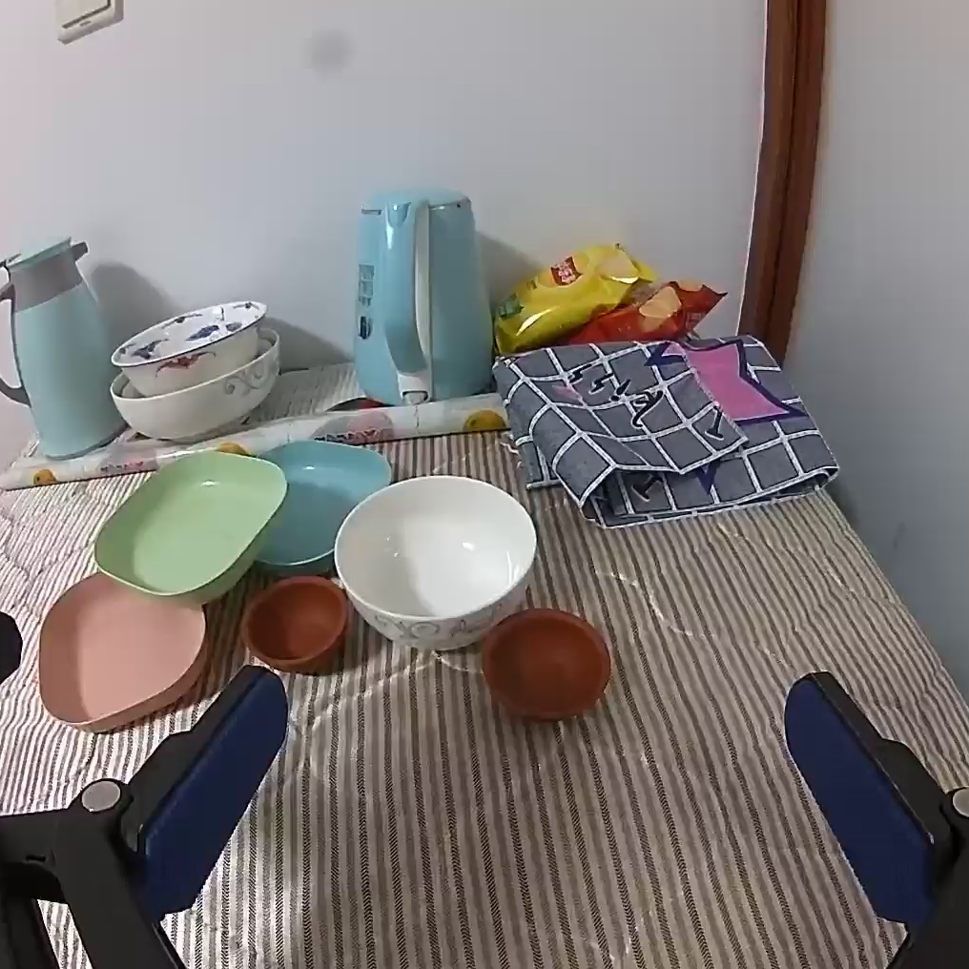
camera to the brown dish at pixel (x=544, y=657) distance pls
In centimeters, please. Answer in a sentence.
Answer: The brown dish at pixel (x=544, y=657) has a depth from the camera of 33 centimeters.
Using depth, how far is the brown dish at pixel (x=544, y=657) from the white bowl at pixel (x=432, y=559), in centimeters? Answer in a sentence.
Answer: The 3D distance between the brown dish at pixel (x=544, y=657) and the white bowl at pixel (x=432, y=559) comes to 11 centimeters.
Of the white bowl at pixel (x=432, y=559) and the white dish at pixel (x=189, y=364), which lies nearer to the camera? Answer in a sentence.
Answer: Between the white bowl at pixel (x=432, y=559) and the white dish at pixel (x=189, y=364), the one closer to the camera is the white bowl.
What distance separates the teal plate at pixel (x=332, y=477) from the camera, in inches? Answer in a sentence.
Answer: The teal plate at pixel (x=332, y=477) lies at roughly 19 inches from the camera.
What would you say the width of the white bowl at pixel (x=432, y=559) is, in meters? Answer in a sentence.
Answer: Side to side, the width of the white bowl at pixel (x=432, y=559) is about 0.12 meters.
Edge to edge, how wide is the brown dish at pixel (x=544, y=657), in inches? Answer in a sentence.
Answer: The breadth of the brown dish at pixel (x=544, y=657) is about 3 inches.
